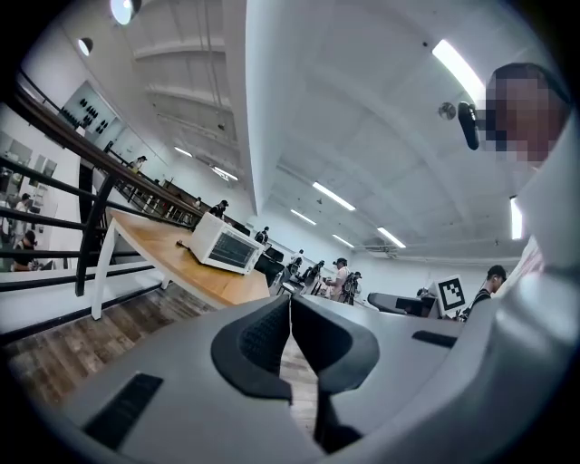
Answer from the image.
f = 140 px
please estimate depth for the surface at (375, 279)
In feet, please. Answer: Roughly 16.3ft from the viewpoint.
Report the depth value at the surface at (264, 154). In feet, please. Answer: Its depth is about 8.2ft.
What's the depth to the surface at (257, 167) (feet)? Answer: Depth: 8.5ft.
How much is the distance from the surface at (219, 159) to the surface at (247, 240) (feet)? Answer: About 18.9ft.
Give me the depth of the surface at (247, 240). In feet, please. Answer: It's roughly 2.9ft from the lens.
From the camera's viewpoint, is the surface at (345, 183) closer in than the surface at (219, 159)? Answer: yep
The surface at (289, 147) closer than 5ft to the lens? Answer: nope
